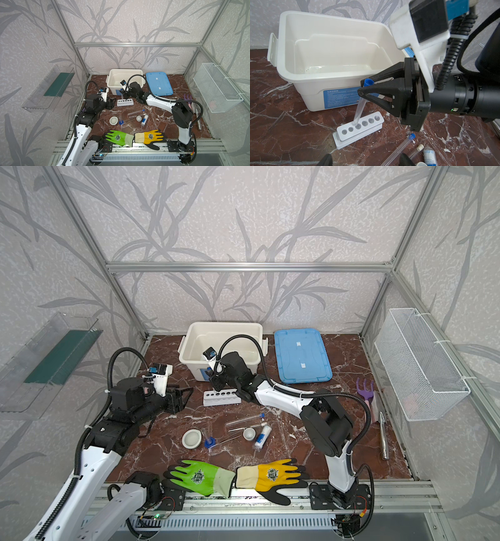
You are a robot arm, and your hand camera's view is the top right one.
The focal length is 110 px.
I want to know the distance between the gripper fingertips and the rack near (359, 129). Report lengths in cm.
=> 21.5cm
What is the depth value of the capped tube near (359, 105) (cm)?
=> 23.4cm
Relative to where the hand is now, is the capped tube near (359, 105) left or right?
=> left
